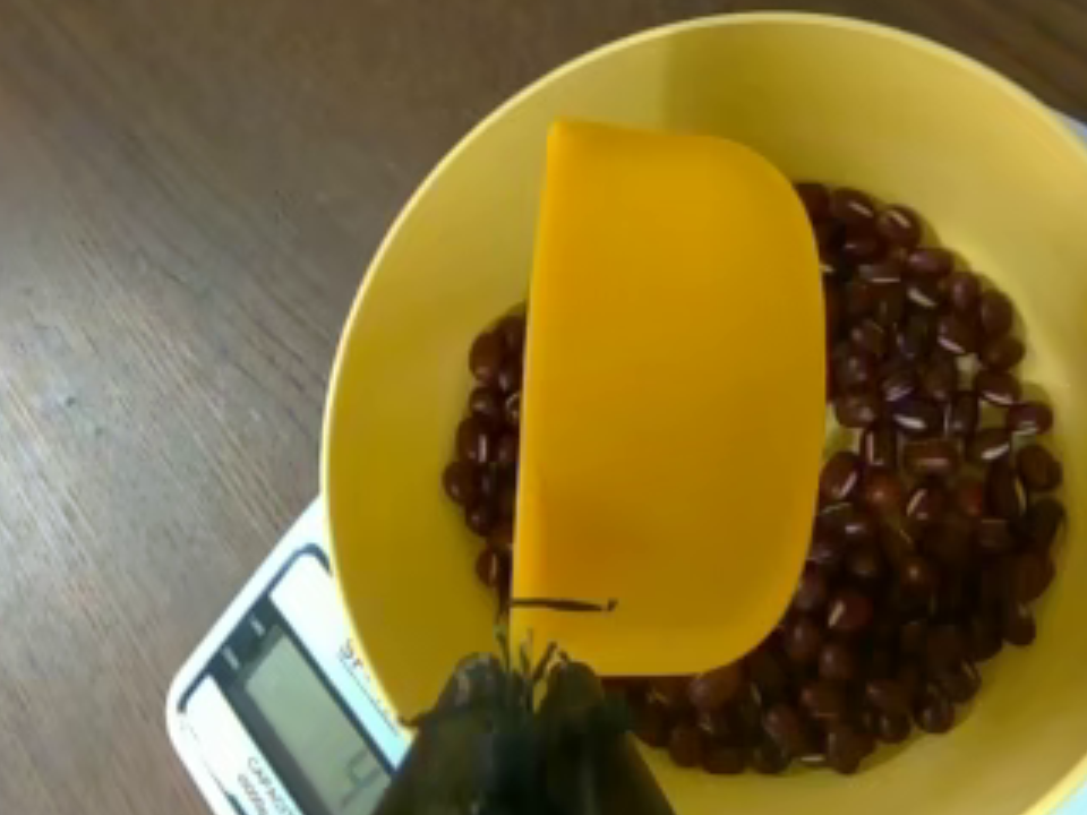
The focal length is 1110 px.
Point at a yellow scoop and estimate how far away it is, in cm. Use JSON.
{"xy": [670, 432], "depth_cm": 11.1}
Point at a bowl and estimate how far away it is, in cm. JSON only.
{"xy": [874, 113], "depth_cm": 16.5}
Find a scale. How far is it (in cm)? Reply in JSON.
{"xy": [287, 735], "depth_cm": 23.5}
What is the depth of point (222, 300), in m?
0.293
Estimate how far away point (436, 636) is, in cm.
16.9
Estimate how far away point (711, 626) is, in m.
0.112
